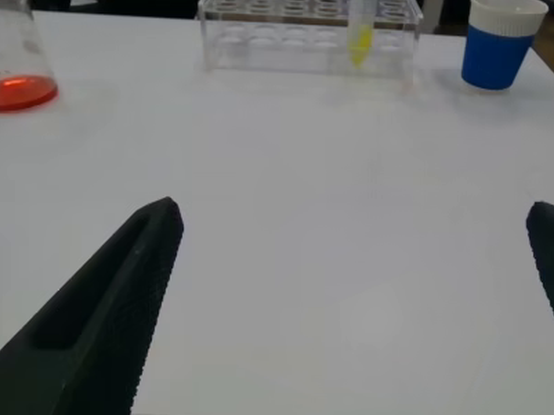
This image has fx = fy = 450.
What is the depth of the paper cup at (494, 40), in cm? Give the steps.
Actual span ≈ 6.3 cm
Opposite edges: (467, 37), (529, 45)
Span in pixels = √((529 − 467)² + (45 − 37)²) = 63 px
Depth = focal length × actual span ÷ span in pixels = 450 × 6.3 ÷ 63 = 45.0 cm
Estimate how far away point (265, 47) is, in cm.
51.0
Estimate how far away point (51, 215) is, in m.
0.328
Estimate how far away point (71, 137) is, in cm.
40.2
